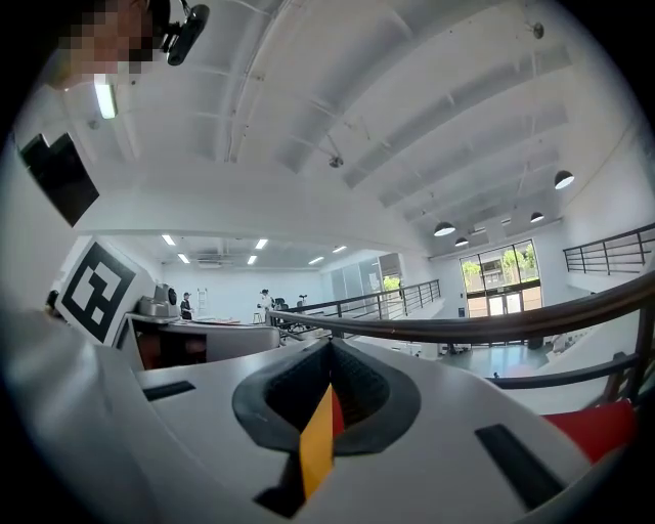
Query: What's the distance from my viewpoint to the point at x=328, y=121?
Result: about 5.7 feet
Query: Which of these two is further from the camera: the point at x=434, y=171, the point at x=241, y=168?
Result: the point at x=434, y=171
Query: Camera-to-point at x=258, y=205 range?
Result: about 7.5 feet
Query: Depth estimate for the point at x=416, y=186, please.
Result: about 10.7 feet
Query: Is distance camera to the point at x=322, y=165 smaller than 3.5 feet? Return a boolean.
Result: false
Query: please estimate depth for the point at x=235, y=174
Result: about 6.9 feet
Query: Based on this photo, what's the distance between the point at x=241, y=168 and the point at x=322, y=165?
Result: about 4.8 feet
